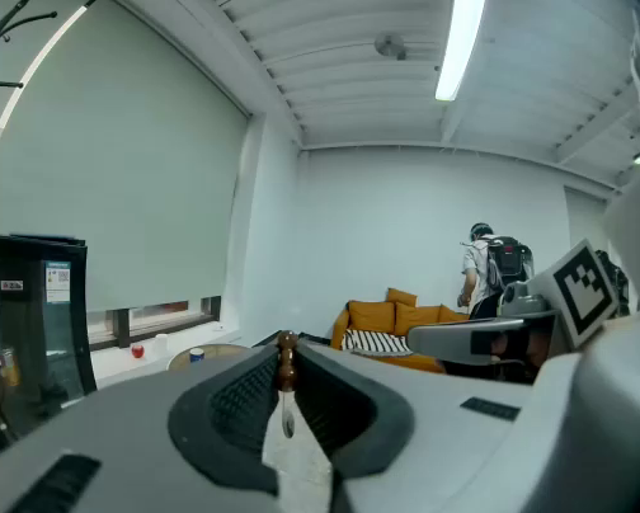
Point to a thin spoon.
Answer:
(287, 404)

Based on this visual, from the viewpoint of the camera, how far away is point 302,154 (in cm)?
262.5

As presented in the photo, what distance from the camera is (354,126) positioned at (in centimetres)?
229.9

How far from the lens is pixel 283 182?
2213mm

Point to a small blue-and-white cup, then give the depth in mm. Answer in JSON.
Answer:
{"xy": [197, 354], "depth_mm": 791}

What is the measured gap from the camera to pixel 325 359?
8.8 centimetres

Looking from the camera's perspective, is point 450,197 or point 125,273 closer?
point 125,273

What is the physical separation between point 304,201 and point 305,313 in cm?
153.1

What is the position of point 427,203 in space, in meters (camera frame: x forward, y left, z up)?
(2.299, -1.372, 0.655)

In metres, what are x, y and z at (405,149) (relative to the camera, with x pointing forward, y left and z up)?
(2.368, -1.203, 1.439)

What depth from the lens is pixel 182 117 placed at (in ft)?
3.156

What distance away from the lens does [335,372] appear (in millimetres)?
74

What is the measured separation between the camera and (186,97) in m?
0.939

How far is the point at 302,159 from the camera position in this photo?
2.624 m

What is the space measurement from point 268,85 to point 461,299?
3181 mm

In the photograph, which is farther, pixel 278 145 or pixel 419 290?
pixel 419 290

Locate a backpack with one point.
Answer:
(495,273)

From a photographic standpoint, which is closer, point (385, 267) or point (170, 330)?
point (170, 330)

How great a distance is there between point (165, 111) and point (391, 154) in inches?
100.84

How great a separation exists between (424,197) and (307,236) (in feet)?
5.253
